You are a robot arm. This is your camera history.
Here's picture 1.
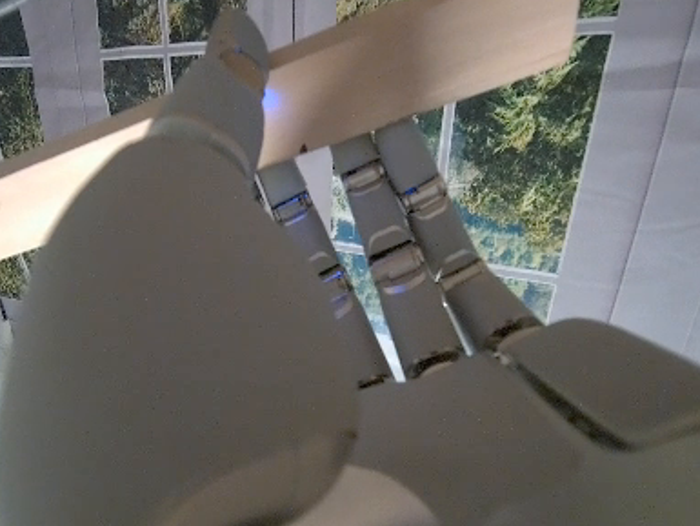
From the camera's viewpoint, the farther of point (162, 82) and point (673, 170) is point (162, 82).
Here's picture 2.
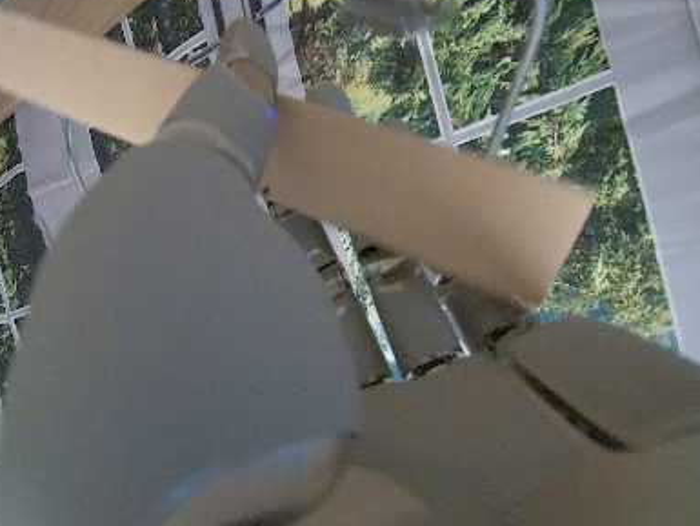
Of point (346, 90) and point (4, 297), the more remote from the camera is point (4, 297).
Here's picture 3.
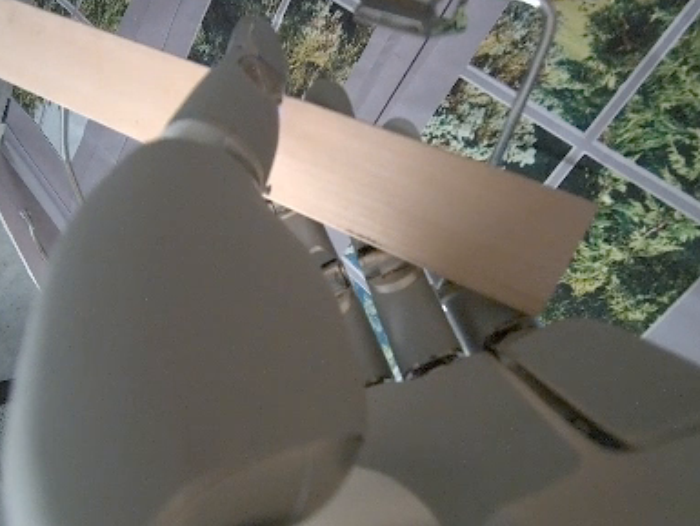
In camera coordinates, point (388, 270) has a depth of 5.2 in.
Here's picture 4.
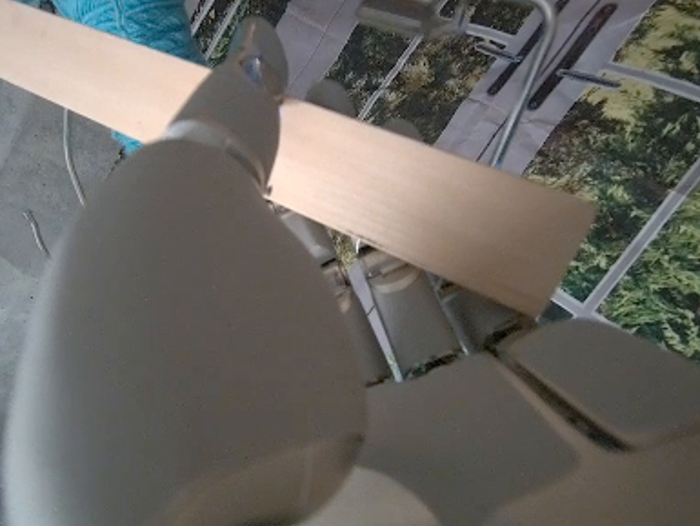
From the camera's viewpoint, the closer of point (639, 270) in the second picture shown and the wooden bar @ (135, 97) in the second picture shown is the wooden bar @ (135, 97) in the second picture shown.
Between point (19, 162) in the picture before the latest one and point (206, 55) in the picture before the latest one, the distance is 19.8 in.
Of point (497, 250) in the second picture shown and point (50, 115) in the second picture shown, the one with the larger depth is point (50, 115) in the second picture shown.
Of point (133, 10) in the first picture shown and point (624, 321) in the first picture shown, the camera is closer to point (624, 321) in the first picture shown.
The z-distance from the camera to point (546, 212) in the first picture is 16.0 in.
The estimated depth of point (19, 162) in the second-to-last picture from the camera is 28.2 in.
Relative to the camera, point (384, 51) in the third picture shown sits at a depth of 16.5 in.
